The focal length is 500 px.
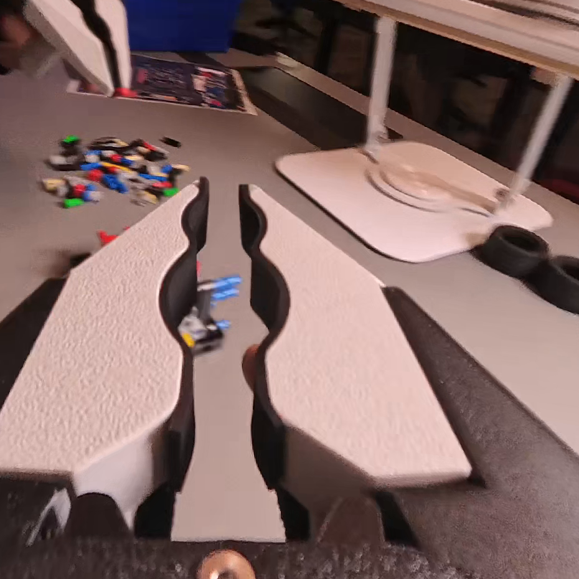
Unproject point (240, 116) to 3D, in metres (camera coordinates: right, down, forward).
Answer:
(-0.059, -0.196, 0.534)

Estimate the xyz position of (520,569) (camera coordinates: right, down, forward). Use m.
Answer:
(0.024, 0.029, 0.062)

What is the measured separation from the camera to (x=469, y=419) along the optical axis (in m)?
0.076

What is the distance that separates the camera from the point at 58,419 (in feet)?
0.225

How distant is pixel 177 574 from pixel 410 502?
0.095 ft

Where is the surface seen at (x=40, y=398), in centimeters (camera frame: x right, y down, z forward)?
(-3.7, 1.5, 7.1)

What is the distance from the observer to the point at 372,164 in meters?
0.502

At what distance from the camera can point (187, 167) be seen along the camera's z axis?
1.333 ft

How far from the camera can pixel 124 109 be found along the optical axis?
0.479 m

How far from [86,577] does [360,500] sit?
0.103 ft

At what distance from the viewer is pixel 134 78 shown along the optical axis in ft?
1.817

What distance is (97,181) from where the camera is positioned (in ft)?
1.196

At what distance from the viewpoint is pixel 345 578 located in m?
0.055

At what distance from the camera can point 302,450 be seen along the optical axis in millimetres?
73
